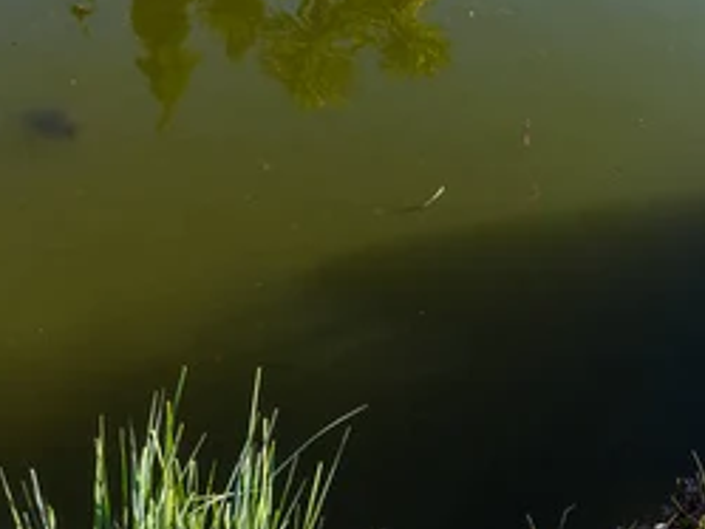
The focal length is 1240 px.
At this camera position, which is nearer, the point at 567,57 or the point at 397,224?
the point at 397,224

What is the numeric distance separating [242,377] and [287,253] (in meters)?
0.68

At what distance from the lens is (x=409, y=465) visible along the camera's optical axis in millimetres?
3783

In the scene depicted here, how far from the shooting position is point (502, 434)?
12.8 feet

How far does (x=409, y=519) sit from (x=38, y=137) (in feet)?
8.36

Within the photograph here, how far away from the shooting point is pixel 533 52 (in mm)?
5886

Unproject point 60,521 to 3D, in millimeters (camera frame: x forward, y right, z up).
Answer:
(3655, -830, -737)

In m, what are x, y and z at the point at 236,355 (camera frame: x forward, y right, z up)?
(4.21, -0.38, -0.30)

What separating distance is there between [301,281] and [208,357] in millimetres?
496

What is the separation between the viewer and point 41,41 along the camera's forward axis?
5980mm

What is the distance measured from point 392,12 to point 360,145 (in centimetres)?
128

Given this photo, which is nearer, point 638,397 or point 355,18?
point 638,397

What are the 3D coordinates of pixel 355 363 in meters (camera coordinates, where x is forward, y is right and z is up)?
(4.17, 0.01, -0.33)

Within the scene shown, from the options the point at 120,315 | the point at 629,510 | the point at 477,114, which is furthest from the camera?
the point at 477,114

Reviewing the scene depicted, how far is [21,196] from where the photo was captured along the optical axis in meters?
4.93

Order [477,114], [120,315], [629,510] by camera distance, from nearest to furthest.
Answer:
1. [629,510]
2. [120,315]
3. [477,114]

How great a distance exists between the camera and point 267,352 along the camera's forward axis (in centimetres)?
422

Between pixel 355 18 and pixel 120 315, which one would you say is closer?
pixel 120 315

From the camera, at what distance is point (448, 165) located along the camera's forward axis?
512 centimetres

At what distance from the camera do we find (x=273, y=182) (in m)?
5.03

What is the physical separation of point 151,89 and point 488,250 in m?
1.86

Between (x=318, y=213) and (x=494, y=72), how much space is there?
138 centimetres

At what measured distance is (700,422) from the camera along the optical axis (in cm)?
395
